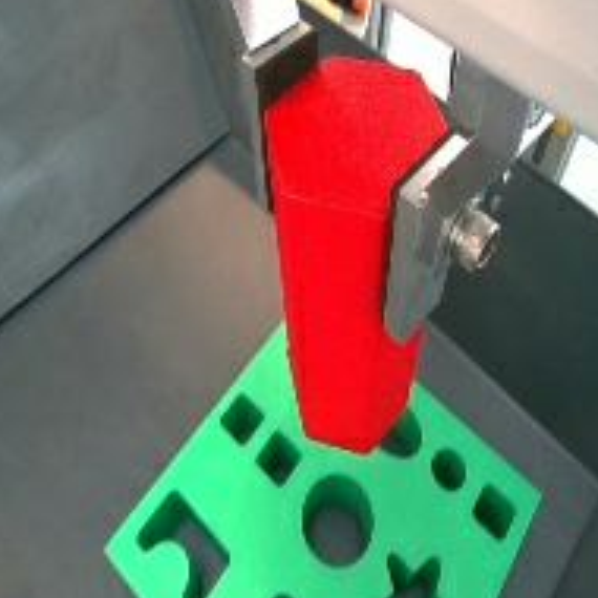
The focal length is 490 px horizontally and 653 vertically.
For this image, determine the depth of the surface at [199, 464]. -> roughly 0.373 m
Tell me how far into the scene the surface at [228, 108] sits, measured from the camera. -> roughly 0.600 m
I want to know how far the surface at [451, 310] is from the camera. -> roughly 0.461 m
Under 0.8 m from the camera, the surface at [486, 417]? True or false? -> true
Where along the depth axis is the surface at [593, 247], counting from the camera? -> roughly 0.345 m
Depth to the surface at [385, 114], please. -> roughly 0.134 m
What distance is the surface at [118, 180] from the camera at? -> roughly 0.544 m
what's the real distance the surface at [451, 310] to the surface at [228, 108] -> roughly 0.321 m
